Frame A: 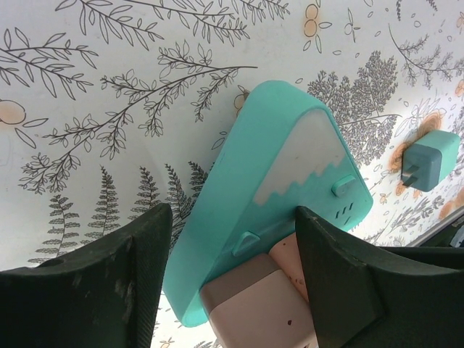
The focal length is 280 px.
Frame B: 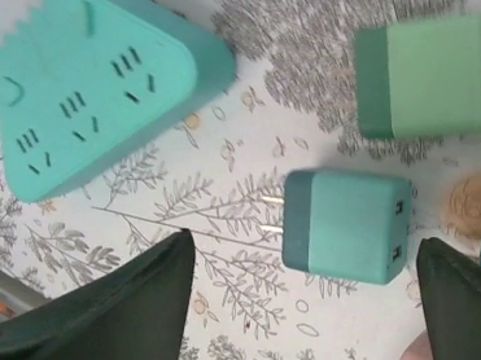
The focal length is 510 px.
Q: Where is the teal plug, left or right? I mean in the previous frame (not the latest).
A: right
